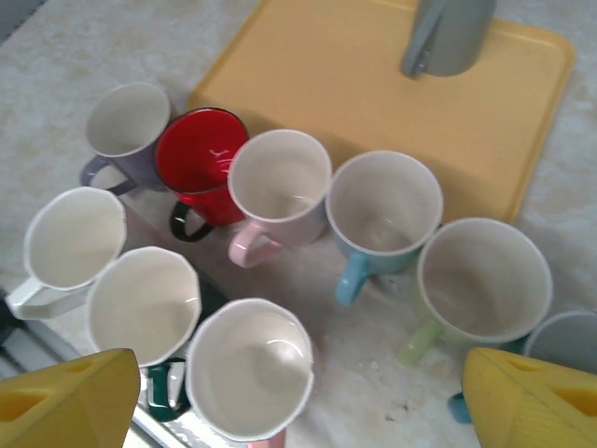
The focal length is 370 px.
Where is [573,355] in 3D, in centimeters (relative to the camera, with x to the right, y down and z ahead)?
(20.7, 9.6, 27.4)

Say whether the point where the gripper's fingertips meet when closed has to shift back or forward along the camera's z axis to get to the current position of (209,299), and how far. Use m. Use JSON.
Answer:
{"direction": "forward", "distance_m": 0.176}

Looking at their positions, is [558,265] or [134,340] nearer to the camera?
[134,340]

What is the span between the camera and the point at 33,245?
0.283 metres

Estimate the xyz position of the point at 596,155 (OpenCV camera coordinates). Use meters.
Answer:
(0.297, -0.072, 0.362)

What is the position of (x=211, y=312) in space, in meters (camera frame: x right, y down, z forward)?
(-0.063, 0.061, 0.265)

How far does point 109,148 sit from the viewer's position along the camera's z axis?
36.8cm

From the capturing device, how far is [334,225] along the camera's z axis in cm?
26.0

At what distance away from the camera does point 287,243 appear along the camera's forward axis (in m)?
0.338

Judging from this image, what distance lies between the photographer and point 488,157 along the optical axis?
0.373 metres

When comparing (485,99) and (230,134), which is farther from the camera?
(485,99)

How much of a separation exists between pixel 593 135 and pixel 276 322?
36.8cm

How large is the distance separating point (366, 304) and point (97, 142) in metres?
0.301

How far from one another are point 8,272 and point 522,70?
614mm

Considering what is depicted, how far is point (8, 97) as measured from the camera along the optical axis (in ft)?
1.654

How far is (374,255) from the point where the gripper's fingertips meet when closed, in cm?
16.6

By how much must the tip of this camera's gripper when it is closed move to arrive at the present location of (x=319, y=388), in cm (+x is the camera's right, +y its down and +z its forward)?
(1.8, 10.5, 22.7)

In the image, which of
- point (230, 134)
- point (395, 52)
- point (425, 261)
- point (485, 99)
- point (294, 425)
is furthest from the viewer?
point (395, 52)

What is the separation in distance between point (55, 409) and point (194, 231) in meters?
0.299

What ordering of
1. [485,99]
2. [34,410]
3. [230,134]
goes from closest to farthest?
[34,410]
[230,134]
[485,99]

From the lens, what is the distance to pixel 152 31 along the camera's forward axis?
0.513 m

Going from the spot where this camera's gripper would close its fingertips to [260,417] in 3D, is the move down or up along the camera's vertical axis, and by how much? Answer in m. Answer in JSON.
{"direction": "down", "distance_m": 0.094}

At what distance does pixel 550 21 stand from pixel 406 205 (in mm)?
323

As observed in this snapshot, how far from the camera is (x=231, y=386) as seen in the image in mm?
281

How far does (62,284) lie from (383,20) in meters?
0.455

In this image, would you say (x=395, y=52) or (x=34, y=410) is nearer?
(x=34, y=410)

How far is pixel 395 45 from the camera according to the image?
44.0 cm
